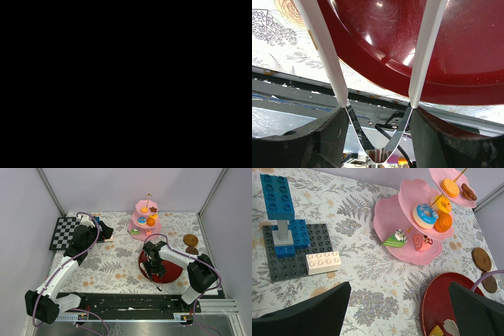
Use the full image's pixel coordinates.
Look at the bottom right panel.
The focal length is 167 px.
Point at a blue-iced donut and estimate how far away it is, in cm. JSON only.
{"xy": [424, 215], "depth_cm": 41.9}
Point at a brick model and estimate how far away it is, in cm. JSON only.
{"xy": [296, 257], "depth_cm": 35.6}
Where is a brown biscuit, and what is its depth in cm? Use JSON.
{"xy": [468, 192], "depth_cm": 39.6}
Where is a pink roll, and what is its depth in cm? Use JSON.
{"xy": [419, 241], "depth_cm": 52.5}
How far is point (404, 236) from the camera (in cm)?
54.1
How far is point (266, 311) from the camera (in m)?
0.307
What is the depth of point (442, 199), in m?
0.492
